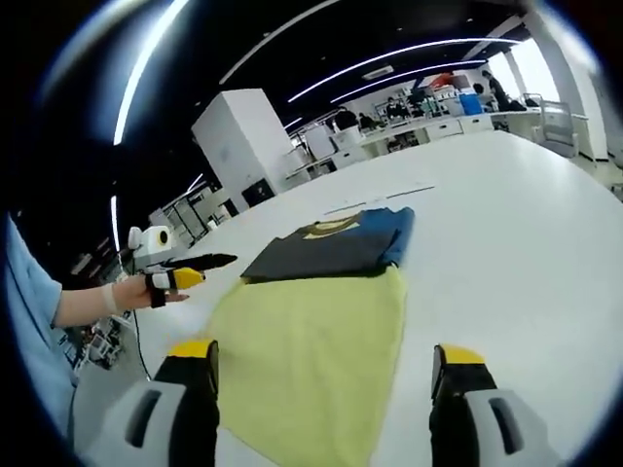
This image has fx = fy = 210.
The blue panel @ (389, 233) and the spot at (348, 151) sit about 2.160 metres from each other.
Of the pair the spot at (328, 188) and the blue panel @ (389, 233), the one farther out is the spot at (328, 188).
Between the spot at (409, 115) and the spot at (391, 191), the one that comes first in depth is the spot at (391, 191).
Between the spot at (348, 151) and the spot at (235, 341), the one that lies farther from the camera is the spot at (348, 151).
From the viewpoint of this photo, the spot at (285, 265) is 0.373 metres away.
